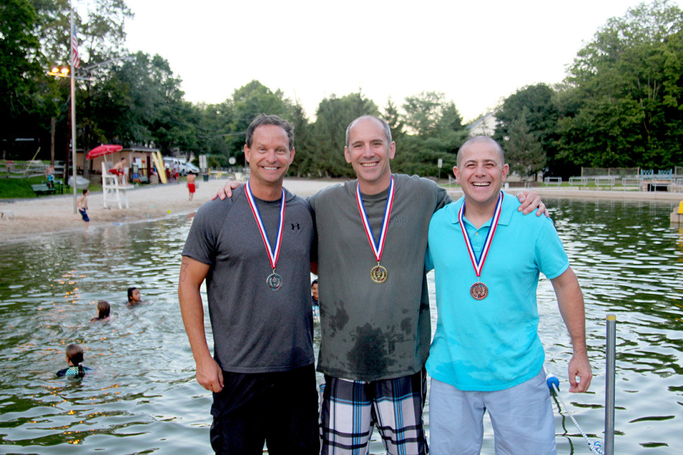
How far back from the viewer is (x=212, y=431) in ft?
11.8

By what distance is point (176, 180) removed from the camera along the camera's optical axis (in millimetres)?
59875

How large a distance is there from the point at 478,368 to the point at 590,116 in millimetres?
67665

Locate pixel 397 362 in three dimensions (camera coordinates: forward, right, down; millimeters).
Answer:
(3693, 371, 891)

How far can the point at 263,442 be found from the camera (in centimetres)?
371

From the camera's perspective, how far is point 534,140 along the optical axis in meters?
63.8

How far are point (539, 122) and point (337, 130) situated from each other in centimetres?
2537

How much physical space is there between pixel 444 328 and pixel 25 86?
36.8 m

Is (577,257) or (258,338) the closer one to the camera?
(258,338)

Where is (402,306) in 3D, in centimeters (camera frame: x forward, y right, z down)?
(367, 40, 52)

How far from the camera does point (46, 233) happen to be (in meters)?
22.1

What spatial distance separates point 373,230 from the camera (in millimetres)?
3738

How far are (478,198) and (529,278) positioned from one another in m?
0.59

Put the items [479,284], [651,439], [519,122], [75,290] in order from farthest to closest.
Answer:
1. [519,122]
2. [75,290]
3. [651,439]
4. [479,284]

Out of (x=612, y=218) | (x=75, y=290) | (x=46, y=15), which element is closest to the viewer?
(x=75, y=290)

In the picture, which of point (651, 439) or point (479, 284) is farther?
point (651, 439)

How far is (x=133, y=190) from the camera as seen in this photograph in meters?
45.2

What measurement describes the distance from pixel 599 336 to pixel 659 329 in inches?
48.6

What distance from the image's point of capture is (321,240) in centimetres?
384

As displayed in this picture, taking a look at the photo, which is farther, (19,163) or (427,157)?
(427,157)

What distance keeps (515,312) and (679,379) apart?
5476 millimetres

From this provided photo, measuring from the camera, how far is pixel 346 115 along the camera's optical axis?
70.2 meters

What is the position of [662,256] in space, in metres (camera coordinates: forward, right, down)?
(16.62, 9.52, 0.87)
